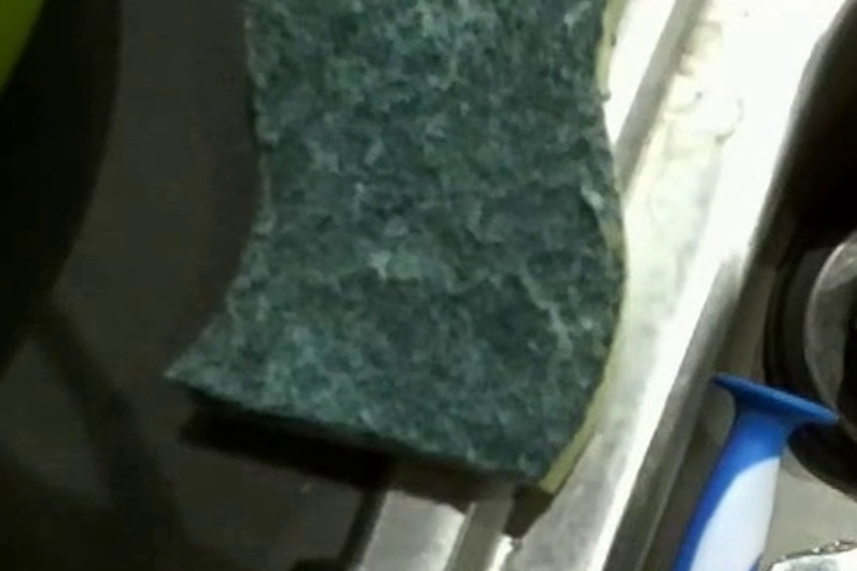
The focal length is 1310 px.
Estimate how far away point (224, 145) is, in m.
0.24
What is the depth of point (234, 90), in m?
0.24
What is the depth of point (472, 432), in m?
0.21
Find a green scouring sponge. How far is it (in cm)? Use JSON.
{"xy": [416, 323], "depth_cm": 21.5}
